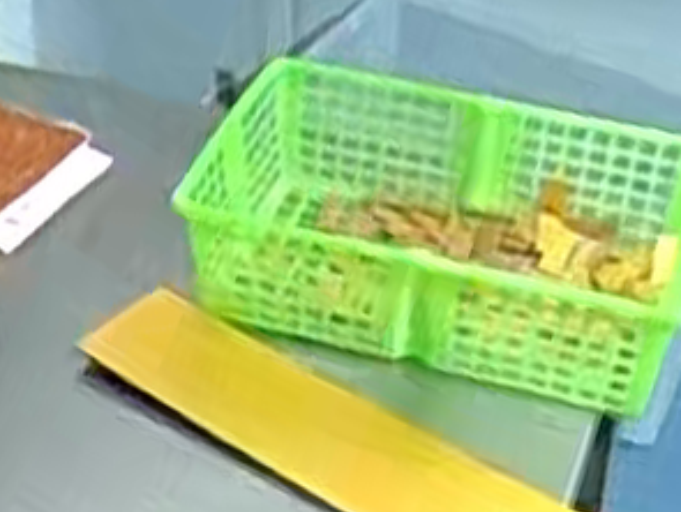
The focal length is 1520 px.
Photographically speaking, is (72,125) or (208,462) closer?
(208,462)

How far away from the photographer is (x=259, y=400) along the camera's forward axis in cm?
94.4

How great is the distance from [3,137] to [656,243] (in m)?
0.50

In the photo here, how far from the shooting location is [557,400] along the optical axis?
0.99 m

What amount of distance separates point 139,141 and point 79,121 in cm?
5.8

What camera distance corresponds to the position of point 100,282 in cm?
106.1

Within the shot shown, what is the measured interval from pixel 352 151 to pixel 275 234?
17.7 centimetres

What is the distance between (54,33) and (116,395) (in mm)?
1486

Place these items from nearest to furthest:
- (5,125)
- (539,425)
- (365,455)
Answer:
(365,455) → (539,425) → (5,125)

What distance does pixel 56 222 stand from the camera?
1.13 m

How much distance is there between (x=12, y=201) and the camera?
3.583ft

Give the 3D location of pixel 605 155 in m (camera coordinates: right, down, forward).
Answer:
(0.185, -0.070, 1.065)

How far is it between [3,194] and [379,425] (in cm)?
35.2

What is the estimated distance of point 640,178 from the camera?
3.484 feet

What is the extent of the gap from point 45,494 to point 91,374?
0.09m

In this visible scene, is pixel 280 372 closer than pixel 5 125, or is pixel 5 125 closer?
pixel 280 372

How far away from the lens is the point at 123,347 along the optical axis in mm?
969

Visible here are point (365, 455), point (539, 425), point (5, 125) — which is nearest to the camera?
point (365, 455)

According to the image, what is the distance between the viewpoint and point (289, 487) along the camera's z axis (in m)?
0.90

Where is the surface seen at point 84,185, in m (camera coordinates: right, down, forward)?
(-0.190, -0.052, 1.123)

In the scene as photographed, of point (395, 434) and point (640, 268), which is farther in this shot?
point (640, 268)

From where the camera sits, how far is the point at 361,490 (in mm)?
887

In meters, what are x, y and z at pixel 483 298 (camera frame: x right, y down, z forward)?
(0.089, 0.026, 0.948)
